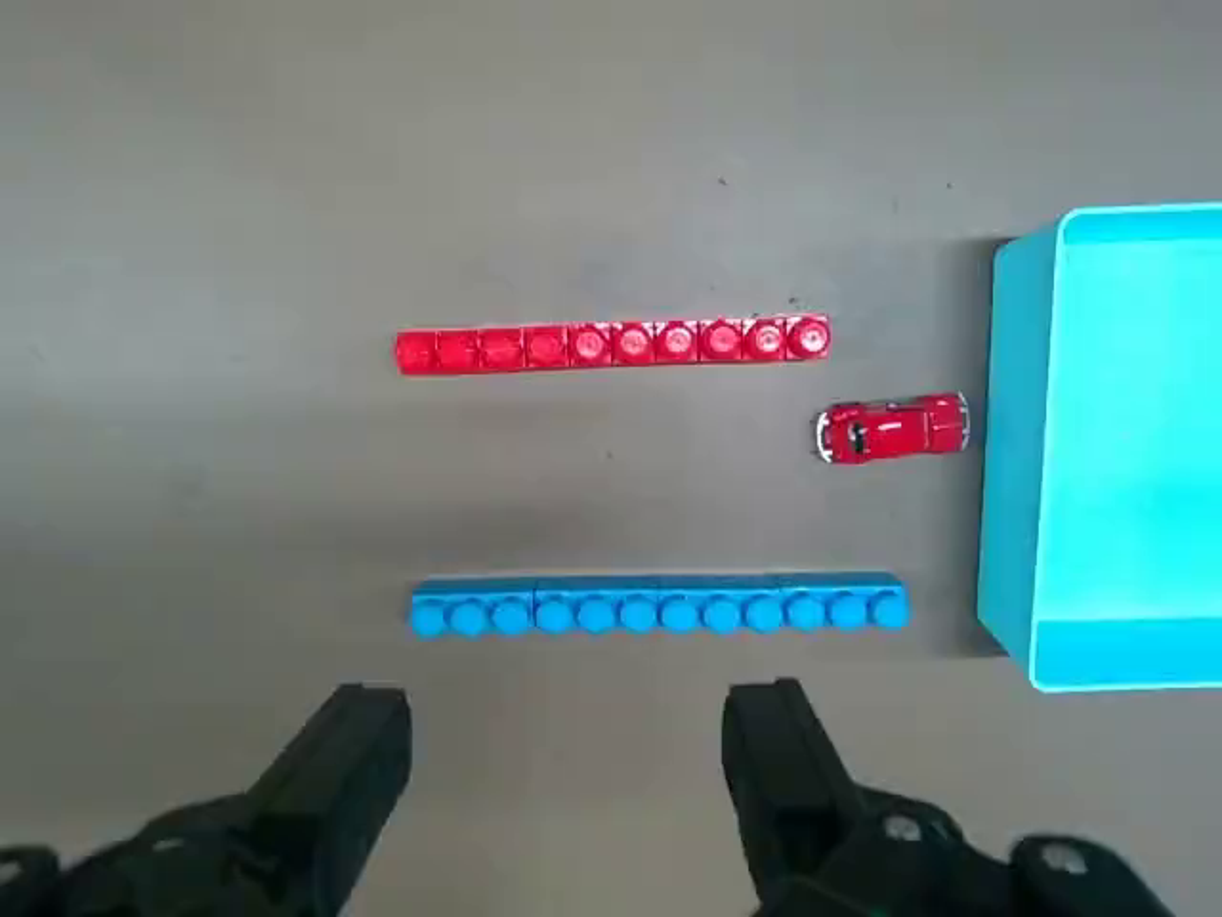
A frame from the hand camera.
> Before the grasp: does the tiny red toy car fit within a 7cm grip aperture? (Y/N)
Y.
> Before I go further, how long is the tiny red toy car?
Approx. 11cm.
> Can you tell how far the tiny red toy car is from the camera?
Approx. 54cm.
